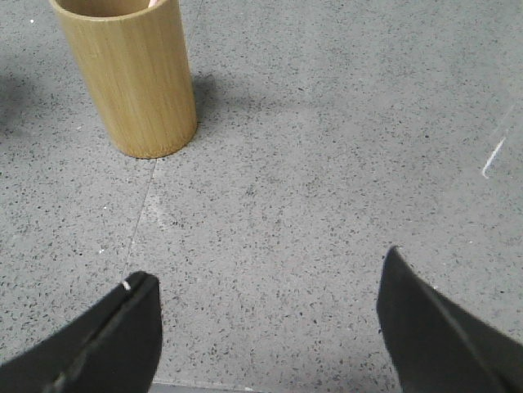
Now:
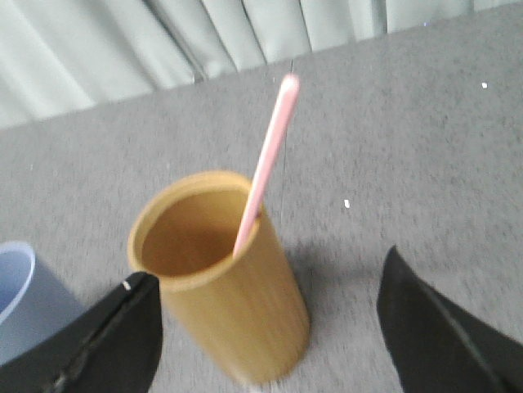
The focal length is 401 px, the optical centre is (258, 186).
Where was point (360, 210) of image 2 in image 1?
[257, 58]
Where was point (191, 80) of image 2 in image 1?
out of view
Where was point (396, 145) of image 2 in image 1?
[298, 17]
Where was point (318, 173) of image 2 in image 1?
[228, 25]
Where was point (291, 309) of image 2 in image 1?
[184, 95]
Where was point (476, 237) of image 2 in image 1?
[337, 89]
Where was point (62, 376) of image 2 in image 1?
on the gripper
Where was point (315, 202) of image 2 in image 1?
[220, 46]
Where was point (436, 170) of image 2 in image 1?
[323, 41]
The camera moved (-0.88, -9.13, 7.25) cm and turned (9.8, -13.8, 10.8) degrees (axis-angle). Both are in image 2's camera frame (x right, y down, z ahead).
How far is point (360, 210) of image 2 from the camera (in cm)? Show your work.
Same point in image 1: (257, 58)
Lens distortion: small
With the camera's turn undone = (257, 58) rotated by (-9.8, 13.8, -10.8) degrees = (336, 122)
Parallax in y = 122 - 210 = -88 px
Pixels from centre = 122 - 186 = -64 px
Depth = (focal length * move down - pixels from centre * move ahead) / parallax = (401 * (-9.13) - (-64) * 7.25) / (-88) = (-3661.13 - (-464)) / (-88) = -3197.13 / (-88) = 36.3 cm
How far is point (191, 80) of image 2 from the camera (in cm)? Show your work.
Same point in image 1: out of view, so can't triangulate
Estimated depth: about 64.9 cm
